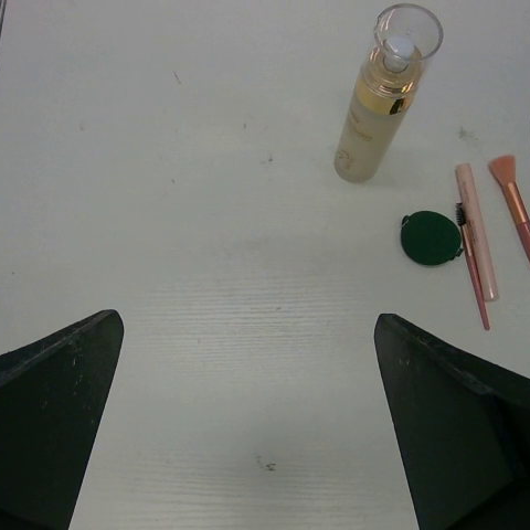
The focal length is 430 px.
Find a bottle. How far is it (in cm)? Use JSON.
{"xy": [406, 32], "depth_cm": 25.8}
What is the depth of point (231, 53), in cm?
44.5
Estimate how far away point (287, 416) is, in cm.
35.6
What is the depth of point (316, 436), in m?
0.352
